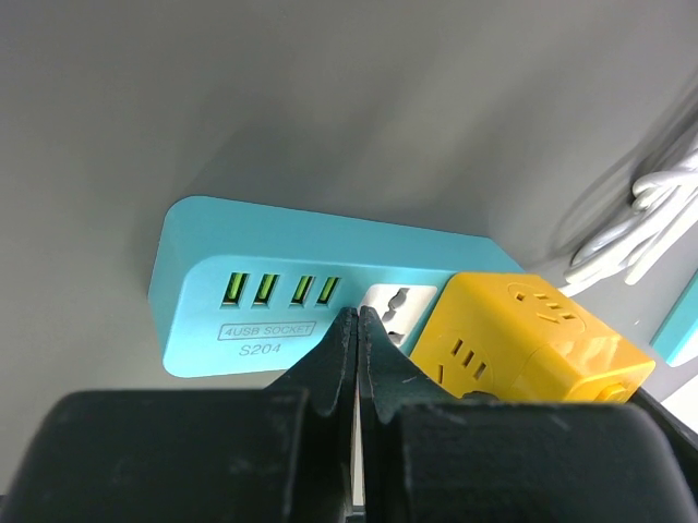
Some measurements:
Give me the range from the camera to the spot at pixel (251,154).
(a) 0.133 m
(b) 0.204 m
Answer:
a
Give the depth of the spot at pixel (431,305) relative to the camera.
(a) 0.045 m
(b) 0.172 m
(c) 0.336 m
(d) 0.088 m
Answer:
b
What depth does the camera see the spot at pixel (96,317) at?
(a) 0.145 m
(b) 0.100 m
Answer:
a
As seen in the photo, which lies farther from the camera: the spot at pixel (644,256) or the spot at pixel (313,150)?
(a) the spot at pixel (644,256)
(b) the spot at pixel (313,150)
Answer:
a
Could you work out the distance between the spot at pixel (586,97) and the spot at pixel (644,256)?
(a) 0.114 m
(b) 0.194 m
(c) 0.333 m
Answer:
a
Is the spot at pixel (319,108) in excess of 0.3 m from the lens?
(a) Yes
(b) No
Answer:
b
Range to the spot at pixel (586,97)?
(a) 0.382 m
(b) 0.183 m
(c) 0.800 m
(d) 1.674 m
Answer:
b
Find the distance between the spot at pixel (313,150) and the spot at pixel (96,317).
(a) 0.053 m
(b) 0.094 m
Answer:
b
